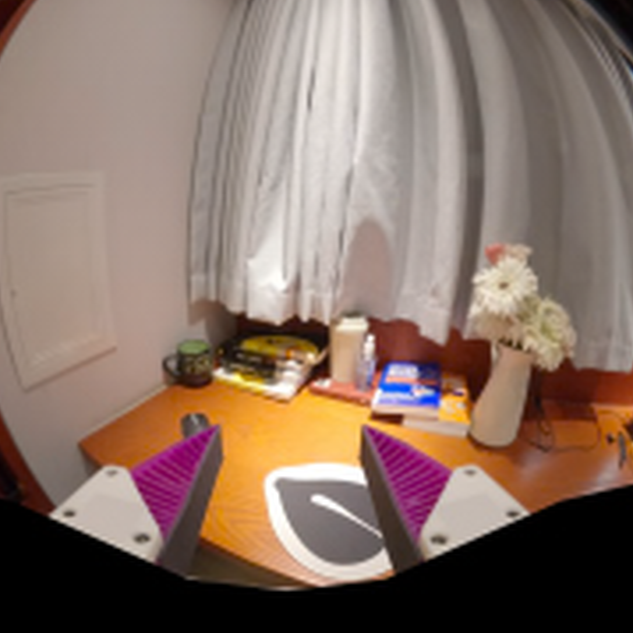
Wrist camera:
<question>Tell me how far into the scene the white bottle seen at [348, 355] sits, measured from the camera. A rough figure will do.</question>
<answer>About 72 cm</answer>
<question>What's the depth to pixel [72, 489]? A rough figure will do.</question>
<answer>About 41 cm</answer>
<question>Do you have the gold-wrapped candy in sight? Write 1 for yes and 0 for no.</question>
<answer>0</answer>
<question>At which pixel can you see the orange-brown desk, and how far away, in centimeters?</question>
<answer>[245, 447], 54 cm</answer>
